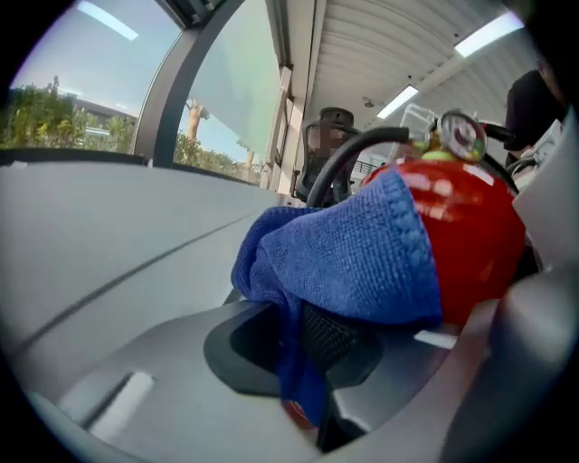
Seen from the camera, the point at (244, 273) lies at a depth of four inches.
The point at (243, 247) lies at roughly four inches from the camera.
Taking depth into account, the point at (268, 287) and the point at (325, 126) are forty-eight inches apart.
The point at (244, 273) lies at a distance from the point at (180, 283) of about six inches.
The estimated depth of the point at (180, 283) from the camera is six inches.
